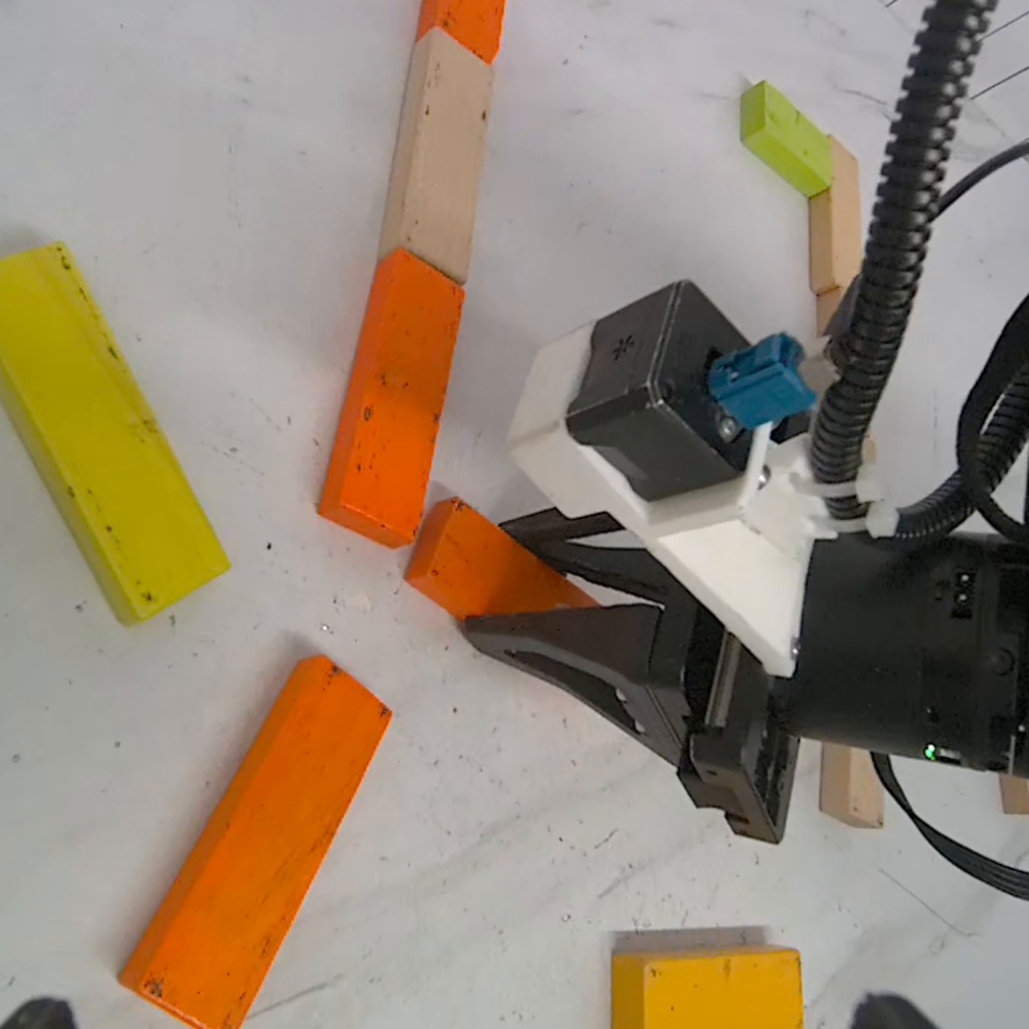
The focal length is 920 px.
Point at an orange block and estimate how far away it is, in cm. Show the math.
Position in the image: (220, 925)
Edges: (212, 815), (315, 874)
Apparent span = sqrt((315 - 212)^2 + (874 - 815)^2) = 119 px
Real span ≈ 3.1 cm
Depth = focal length * real span / apparent span = 920 * 3.1 / 119 = 24.0 cm
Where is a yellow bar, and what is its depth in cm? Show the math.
Position in the image: (47, 351)
Edges: (33, 455), (143, 398)
Apparent span = sqrt((143 - 33)^2 + (455 - 398)^2) = 124 px
Real span ≈ 2.9 cm
Depth = focal length * real span / apparent span = 920 * 2.9 / 124 = 21.5 cm
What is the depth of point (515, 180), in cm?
36.2
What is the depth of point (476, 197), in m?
0.35
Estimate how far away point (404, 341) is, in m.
0.29
